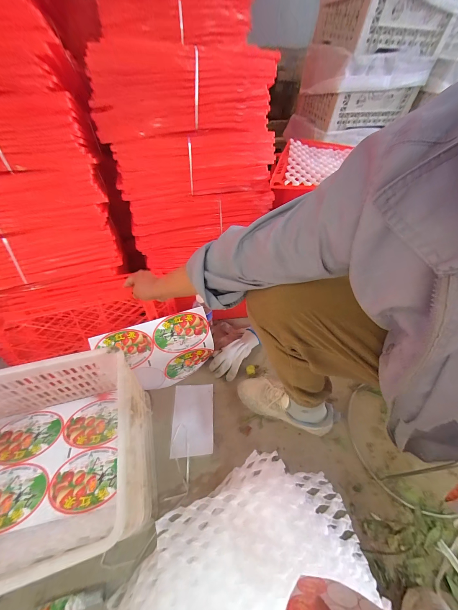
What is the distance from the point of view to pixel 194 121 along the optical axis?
588 mm

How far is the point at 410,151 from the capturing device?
157 millimetres

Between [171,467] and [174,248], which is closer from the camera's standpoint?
[171,467]

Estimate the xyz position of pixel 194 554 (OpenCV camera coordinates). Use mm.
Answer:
(-64, 459, 433)

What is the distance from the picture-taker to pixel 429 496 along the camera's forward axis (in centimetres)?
61.3

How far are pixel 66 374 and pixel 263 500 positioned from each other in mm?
516

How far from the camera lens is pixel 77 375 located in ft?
1.894

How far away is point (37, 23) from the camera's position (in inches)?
16.69

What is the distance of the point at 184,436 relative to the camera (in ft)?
2.163

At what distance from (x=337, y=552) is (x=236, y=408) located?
37.7 centimetres

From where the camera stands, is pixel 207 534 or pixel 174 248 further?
pixel 174 248

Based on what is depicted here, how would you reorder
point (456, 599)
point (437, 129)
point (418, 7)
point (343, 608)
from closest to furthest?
point (437, 129)
point (343, 608)
point (456, 599)
point (418, 7)

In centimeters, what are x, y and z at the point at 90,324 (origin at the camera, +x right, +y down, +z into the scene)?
(-40.0, 5.5, 68.0)

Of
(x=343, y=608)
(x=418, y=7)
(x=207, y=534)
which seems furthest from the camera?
(x=418, y=7)

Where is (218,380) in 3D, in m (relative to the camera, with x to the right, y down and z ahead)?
(-0.034, 0.252, 0.781)

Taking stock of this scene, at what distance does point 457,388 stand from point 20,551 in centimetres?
76.3

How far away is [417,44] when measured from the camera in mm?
923

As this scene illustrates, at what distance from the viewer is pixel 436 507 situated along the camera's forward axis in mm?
592

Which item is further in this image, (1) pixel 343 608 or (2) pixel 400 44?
(2) pixel 400 44

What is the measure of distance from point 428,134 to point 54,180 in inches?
27.08

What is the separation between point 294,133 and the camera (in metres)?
1.349

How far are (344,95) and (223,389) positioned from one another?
1.247m

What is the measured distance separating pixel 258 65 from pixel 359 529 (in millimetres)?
1117
